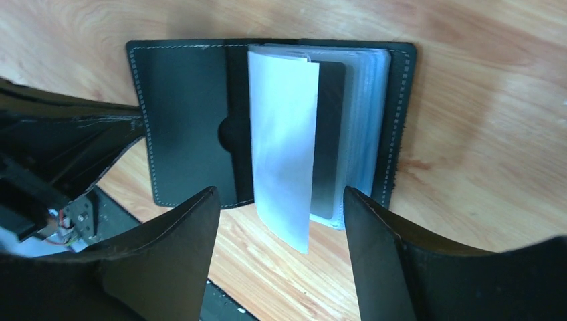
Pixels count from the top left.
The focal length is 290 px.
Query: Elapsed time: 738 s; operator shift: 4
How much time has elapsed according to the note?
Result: The elapsed time is 738 s.
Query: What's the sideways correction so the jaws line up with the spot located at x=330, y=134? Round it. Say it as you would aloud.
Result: right: three centimetres
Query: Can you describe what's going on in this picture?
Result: A dark, stitched wallet-like holder lies open on a wooden surface, with clear plastic sleeves and a white paper or card sticking out of it. Two dark gripper fingers reach in from the bottom edge, and another black object comes in from the left. The lower left corner shows a blurry, cluttered area beyond the wooden surface.
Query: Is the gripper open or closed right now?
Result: It is open.
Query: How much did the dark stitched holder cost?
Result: I can't tell its price from the photo.
